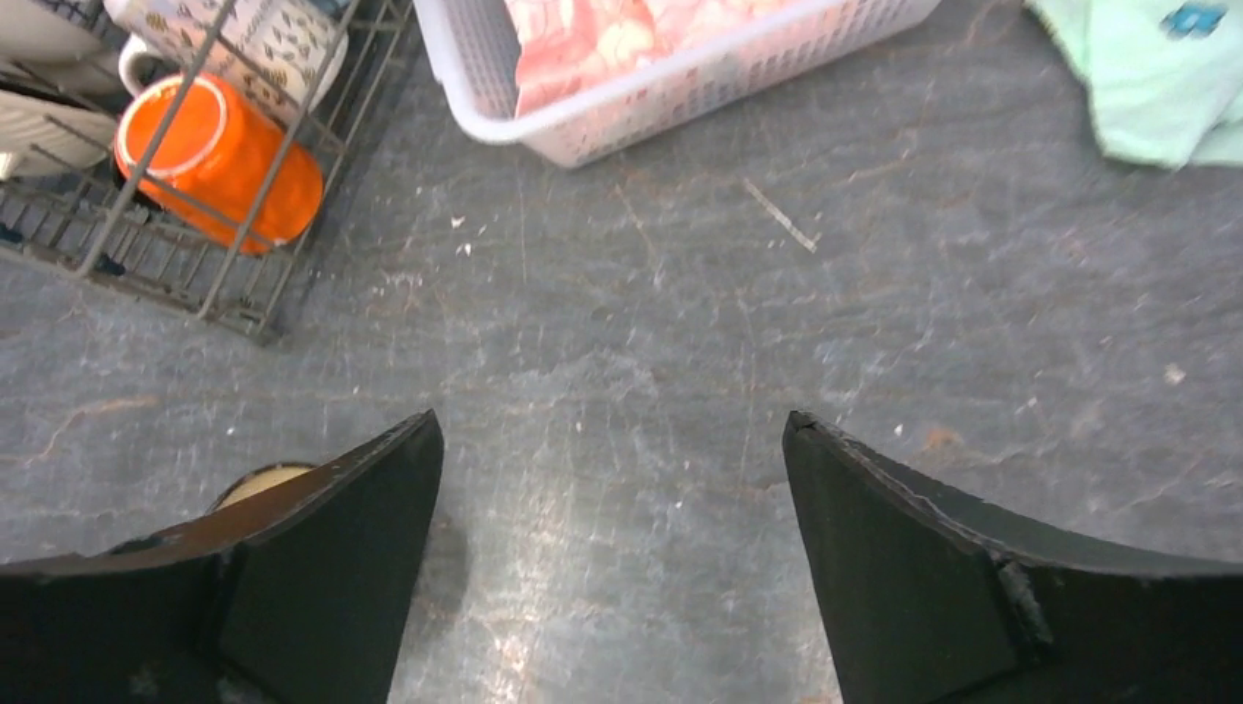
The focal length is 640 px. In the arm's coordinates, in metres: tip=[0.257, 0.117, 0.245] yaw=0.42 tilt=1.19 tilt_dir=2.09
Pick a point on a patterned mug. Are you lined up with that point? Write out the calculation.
Patterned mug: at (277, 30)
Where the gripper would land if lowered vertically: (715, 497)
Offset right in the image ≈ -0.263 m
Offset up in the image ≈ 0.299 m
Image right, in the arm's axes = (cos(yaw), sin(yaw)) = (cos(0.42), sin(0.42)) = (0.913, 0.408)
Image up, in the arm's axes = (-sin(yaw), cos(yaw)) = (-0.408, 0.913)
Move = offset right × image right + offset up × image up = -0.263 × (0.913, 0.408) + 0.299 × (-0.408, 0.913) = (-0.362, 0.166) m
Target = tip + move = (0.257, 0.117) + (-0.362, 0.166) = (-0.105, 0.283) m
Length of the move = √((-0.362)² + 0.166²) = 0.398 m
Lined up (within 0.02 m)? 0.398 ≥ 0.02, so no
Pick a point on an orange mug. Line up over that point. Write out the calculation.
Orange mug: at (213, 160)
Where the gripper would land if lowered vertically: (715, 497)
Offset right in the image ≈ -0.272 m
Offset up in the image ≈ 0.190 m
Image right, in the arm's axes = (cos(yaw), sin(yaw)) = (cos(0.42), sin(0.42)) = (0.913, 0.408)
Image up, in the arm's axes = (-sin(yaw), cos(yaw)) = (-0.408, 0.913)
Move = offset right × image right + offset up × image up = -0.272 × (0.913, 0.408) + 0.190 × (-0.408, 0.913) = (-0.326, 0.062) m
Target = tip + move = (0.257, 0.117) + (-0.326, 0.062) = (-0.069, 0.179) m
Length of the move = √((-0.326)² + 0.062²) = 0.332 m
Already lined up (within 0.02 m)? 0.332 ≥ 0.02, so no
